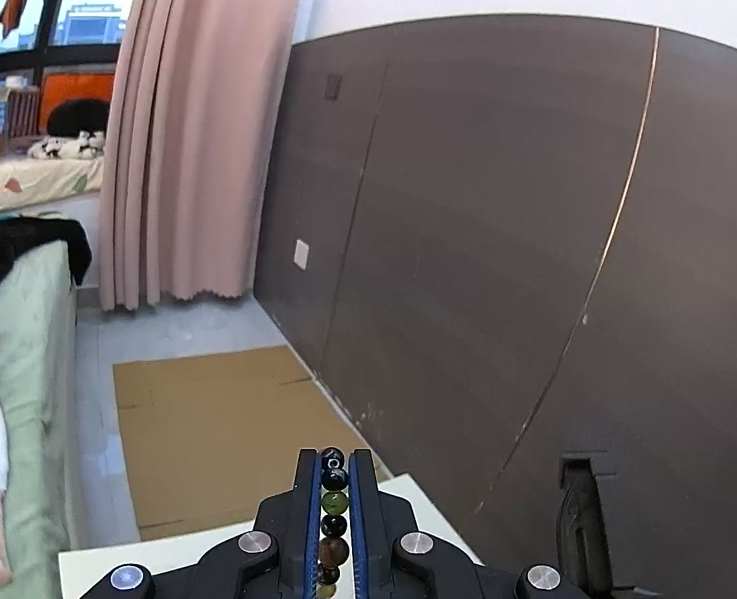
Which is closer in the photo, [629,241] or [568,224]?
[629,241]

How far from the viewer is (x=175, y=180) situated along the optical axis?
4.679ft

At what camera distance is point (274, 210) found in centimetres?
168.6

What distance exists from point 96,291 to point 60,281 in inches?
28.80

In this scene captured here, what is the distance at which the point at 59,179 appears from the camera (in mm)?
1224

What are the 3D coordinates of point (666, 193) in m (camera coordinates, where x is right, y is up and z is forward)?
(0.470, 0.182, 0.515)

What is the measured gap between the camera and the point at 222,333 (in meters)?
1.576

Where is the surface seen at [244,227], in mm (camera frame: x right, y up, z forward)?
(-506, 306, 1642)

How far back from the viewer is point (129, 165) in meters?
1.263

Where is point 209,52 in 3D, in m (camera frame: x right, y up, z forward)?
(-0.549, 0.936, 1.250)

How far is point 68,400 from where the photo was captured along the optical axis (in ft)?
2.417

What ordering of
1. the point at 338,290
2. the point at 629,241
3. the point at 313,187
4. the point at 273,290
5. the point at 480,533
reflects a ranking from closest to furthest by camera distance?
the point at 629,241, the point at 480,533, the point at 338,290, the point at 313,187, the point at 273,290

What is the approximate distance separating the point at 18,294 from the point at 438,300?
97.6cm

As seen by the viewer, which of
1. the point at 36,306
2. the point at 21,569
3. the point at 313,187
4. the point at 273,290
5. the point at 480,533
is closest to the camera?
the point at 21,569

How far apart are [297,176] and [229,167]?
28.4 centimetres

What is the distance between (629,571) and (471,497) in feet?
2.532

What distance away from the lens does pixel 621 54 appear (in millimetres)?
536

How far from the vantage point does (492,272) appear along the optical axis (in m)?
0.821

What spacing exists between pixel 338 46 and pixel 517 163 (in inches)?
34.20

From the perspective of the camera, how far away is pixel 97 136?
1294 mm

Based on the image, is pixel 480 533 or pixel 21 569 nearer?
pixel 21 569

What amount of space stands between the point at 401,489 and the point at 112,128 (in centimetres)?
143.0

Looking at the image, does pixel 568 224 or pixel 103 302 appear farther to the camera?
pixel 103 302
